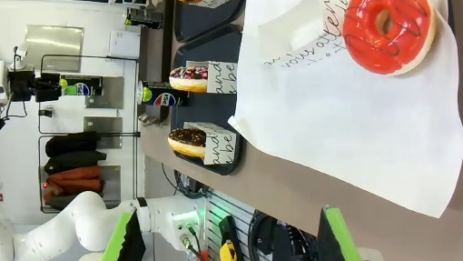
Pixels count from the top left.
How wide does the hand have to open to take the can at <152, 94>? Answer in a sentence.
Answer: That'd be about 5.0cm.
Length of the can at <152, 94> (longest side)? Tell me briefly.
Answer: Around 11.7cm long.
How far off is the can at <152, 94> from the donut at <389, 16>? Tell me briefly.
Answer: roughly 54.2cm
